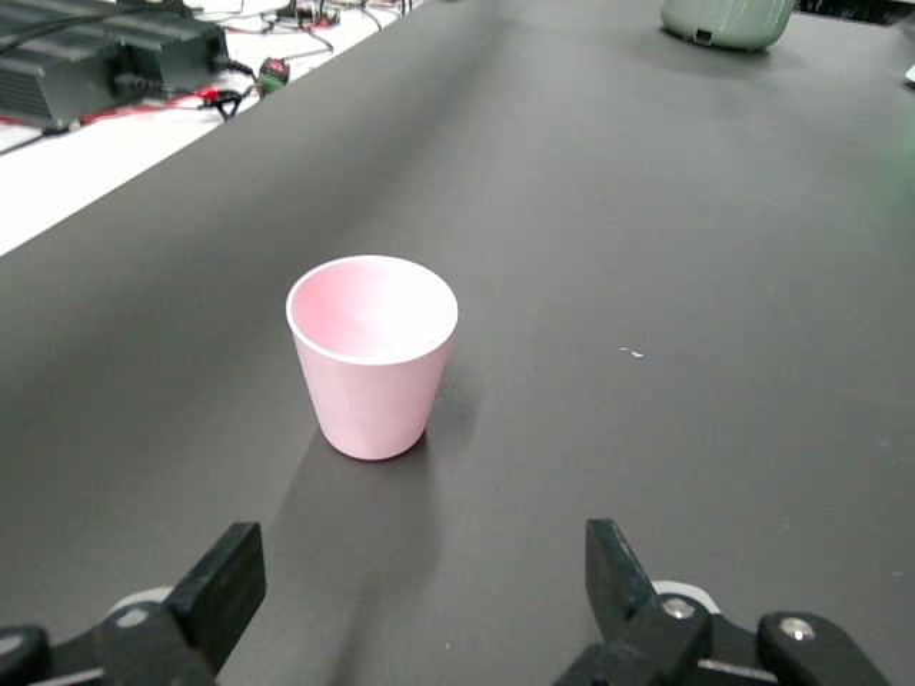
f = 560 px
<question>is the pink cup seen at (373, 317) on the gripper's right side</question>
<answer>no</answer>
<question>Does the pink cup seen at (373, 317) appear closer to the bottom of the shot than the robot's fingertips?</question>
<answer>no</answer>
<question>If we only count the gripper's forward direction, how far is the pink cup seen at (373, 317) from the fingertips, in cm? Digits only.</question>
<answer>12.9</answer>
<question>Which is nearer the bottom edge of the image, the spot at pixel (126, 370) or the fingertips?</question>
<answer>the fingertips</answer>
